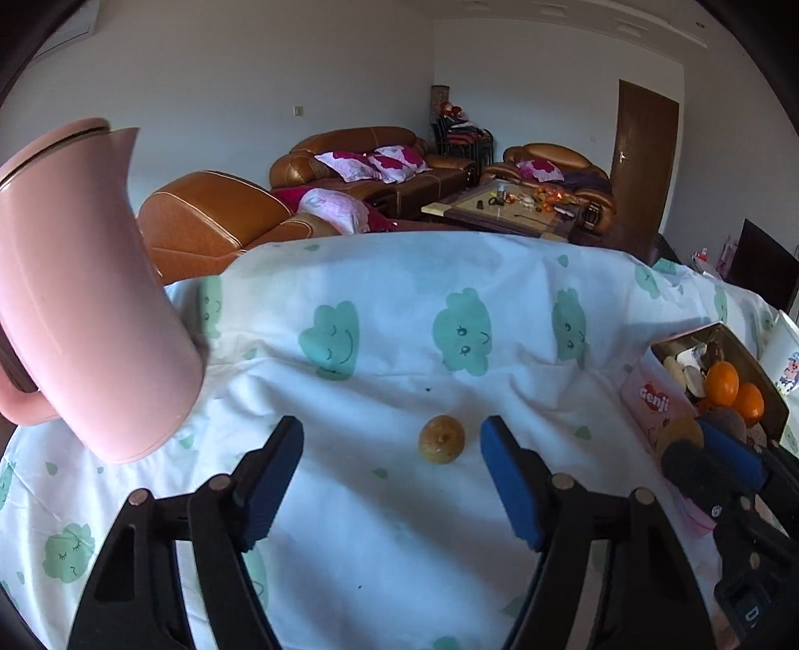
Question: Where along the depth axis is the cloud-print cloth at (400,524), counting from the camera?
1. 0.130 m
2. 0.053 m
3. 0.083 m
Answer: 1

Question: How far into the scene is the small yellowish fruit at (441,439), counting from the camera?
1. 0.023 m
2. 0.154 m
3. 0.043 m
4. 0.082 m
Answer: 2

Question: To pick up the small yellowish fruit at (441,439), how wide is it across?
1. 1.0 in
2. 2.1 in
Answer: 1

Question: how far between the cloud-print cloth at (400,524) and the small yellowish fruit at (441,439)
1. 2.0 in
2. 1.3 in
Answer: 1

